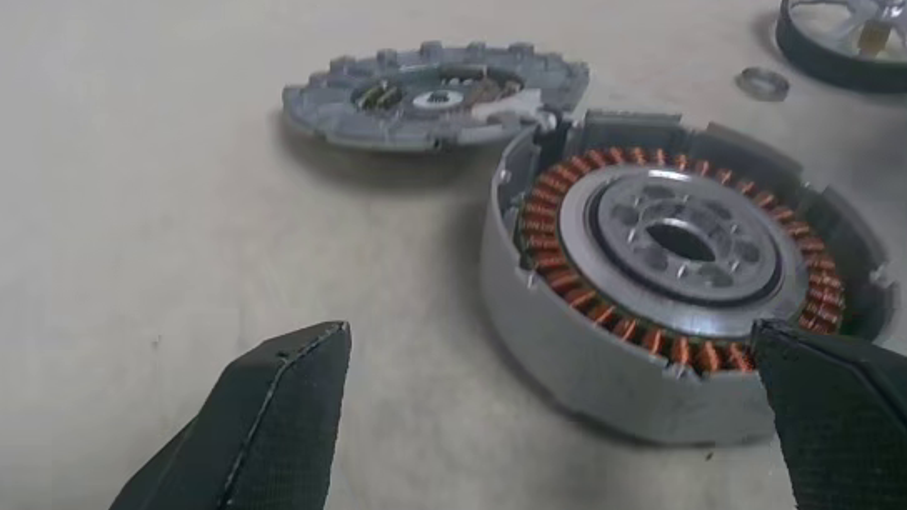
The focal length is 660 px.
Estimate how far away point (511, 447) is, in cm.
11.5
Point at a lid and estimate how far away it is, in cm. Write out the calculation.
Location: (435, 97)
Opposite edges: (284, 97), (581, 97)
Size in pixels = 581 − 284 = 297 px
Real size ≈ 7.5 cm
Depth = focal length × real size ÷ size in pixels = 660 × 7.5 ÷ 297 = 16.7 cm
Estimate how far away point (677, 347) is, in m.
0.112
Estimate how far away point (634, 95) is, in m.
0.210
